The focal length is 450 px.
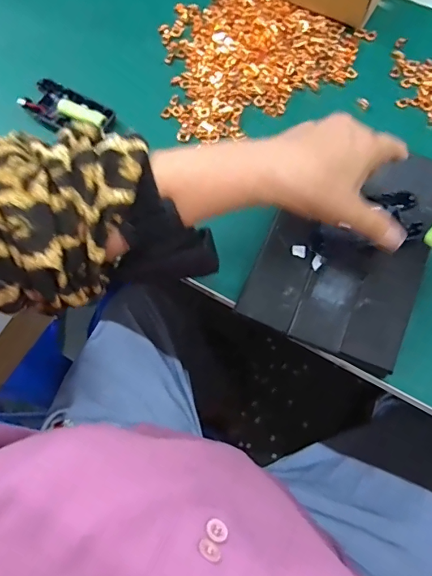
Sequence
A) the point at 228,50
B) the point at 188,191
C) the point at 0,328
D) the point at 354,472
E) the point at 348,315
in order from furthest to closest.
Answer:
1. the point at 354,472
2. the point at 0,328
3. the point at 228,50
4. the point at 348,315
5. the point at 188,191

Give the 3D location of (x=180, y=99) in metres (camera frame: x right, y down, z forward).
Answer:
(-0.036, -0.195, 0.462)

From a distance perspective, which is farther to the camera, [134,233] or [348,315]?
[348,315]

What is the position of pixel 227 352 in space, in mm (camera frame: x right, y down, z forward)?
(26, 150, 1060)

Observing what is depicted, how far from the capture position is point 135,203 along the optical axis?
26.1cm

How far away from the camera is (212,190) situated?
269 mm

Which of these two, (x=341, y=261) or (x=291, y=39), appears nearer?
(x=341, y=261)

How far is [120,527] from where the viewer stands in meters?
0.210

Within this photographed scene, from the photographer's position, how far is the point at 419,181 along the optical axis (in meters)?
0.415

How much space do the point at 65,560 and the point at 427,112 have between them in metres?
0.473

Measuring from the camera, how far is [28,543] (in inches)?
7.11

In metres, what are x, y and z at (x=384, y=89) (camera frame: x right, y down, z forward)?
(0.173, -0.203, 0.454)

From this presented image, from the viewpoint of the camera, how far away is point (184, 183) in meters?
0.265

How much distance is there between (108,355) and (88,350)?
40 mm

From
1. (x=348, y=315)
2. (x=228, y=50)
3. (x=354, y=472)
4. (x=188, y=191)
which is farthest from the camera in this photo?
(x=354, y=472)

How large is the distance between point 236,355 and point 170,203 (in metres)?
0.828

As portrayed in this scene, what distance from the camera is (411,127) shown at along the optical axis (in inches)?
17.35

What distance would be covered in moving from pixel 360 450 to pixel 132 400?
311 mm

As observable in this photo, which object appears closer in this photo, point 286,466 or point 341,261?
point 341,261

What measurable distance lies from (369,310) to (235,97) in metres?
0.254

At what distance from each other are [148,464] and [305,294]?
193 mm

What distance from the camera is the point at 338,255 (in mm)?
384

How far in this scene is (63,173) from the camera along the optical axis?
243 millimetres
